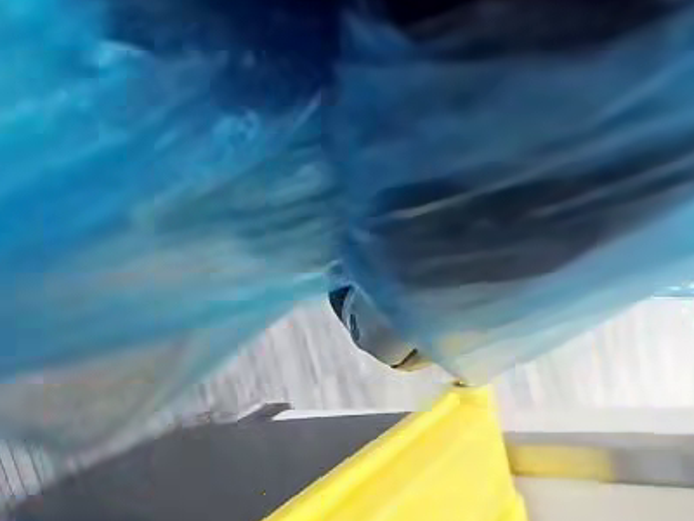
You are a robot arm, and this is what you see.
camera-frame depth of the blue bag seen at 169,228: 8.1 centimetres
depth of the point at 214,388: 73.2 centimetres
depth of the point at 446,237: 6.9 centimetres
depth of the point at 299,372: 83.3 centimetres
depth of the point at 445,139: 6.3 centimetres
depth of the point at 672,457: 41.7 centimetres
